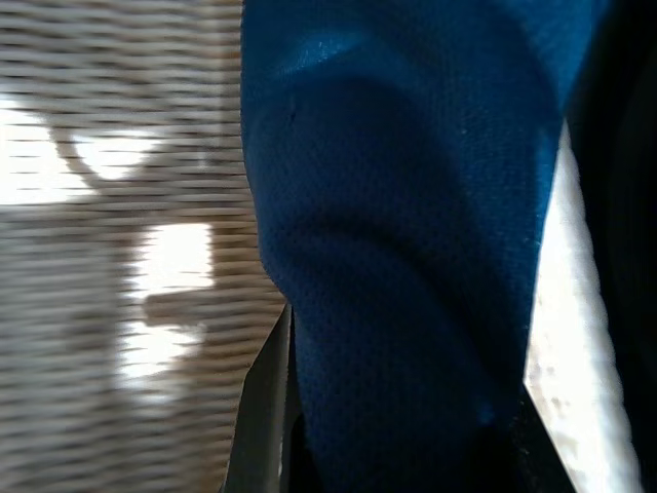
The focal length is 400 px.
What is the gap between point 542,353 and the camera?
0.547 feet

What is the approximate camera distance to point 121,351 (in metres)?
0.13

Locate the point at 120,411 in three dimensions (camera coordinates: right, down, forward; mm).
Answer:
(-69, 56, 134)

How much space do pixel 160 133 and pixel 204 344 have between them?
75 mm

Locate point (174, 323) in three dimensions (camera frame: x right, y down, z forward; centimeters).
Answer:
(-5.3, 2.7, 13.9)

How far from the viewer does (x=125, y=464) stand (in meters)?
0.13

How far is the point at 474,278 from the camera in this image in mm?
78

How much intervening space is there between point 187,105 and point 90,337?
8.6 cm

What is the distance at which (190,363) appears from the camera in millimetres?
140

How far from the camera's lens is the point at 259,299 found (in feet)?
0.48

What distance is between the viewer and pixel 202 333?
14.2cm

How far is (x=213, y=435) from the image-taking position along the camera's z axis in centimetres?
14.1

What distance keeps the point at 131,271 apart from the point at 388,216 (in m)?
0.10

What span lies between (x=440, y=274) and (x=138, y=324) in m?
0.11

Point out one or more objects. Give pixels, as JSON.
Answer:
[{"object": "blue fabric", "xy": [400, 258]}]
